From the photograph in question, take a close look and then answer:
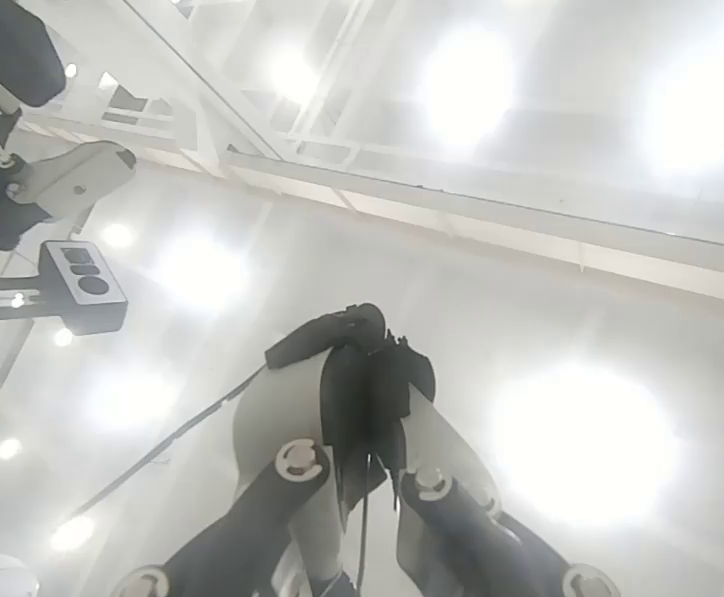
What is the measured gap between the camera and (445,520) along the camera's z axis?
0.273ft

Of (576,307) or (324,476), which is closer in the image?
(324,476)

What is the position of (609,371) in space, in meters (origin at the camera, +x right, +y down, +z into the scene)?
(1.398, 0.431, 2.431)

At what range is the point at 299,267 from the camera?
383.2 centimetres

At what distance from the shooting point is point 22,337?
5234 mm

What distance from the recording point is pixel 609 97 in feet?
9.750

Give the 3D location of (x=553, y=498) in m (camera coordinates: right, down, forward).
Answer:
(1.028, 1.082, 2.214)

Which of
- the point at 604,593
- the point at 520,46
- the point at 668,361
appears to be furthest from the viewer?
the point at 520,46

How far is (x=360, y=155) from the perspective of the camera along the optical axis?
355.2 centimetres

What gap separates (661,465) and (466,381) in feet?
3.795

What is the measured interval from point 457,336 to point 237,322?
1.960 meters

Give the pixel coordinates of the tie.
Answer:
[363, 524]

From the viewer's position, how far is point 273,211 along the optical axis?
404.2 centimetres

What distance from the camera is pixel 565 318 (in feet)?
8.953

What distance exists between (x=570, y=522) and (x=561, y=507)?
0.279 ft

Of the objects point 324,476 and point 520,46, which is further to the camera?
point 520,46

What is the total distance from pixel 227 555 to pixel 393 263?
3.382m

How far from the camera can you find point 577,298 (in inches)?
107.05
